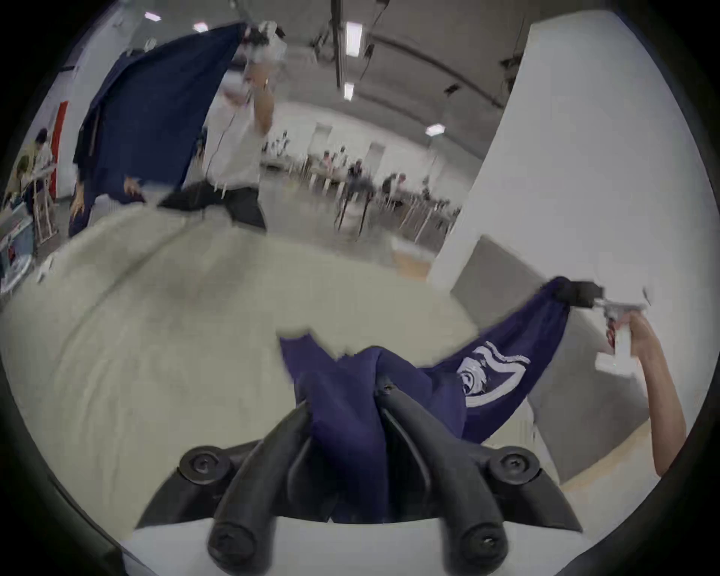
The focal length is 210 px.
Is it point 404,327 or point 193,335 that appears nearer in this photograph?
point 193,335

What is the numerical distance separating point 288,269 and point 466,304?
87.3cm

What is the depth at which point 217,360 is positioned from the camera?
0.36m

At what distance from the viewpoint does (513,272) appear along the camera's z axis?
77.3 centimetres

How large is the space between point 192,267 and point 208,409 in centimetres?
46.6

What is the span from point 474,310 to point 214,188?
5.010 feet

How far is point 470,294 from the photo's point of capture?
3.333ft

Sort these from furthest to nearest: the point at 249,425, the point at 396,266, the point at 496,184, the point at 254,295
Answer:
the point at 396,266 > the point at 496,184 > the point at 254,295 > the point at 249,425

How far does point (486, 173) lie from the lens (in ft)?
3.86

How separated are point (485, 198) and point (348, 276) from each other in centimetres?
106.9

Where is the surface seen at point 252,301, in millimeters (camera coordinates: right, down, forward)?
(-298, 36, 544)

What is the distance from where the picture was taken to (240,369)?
14.77 inches

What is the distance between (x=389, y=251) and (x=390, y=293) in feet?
7.25

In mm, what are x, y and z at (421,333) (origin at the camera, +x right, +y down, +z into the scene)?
(215, 157, 720)

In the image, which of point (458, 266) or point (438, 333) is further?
point (458, 266)

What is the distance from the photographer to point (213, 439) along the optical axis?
241 mm

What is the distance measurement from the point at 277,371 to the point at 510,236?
118.9 centimetres

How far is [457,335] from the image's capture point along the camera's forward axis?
2.617ft

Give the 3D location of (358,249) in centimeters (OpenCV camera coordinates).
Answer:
(-2.1, -49.7, 266.4)

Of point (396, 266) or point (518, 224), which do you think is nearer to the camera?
point (518, 224)

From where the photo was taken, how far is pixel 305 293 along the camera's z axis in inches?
26.28

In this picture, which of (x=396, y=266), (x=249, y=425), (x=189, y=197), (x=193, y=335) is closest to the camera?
(x=249, y=425)

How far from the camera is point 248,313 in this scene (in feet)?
1.66
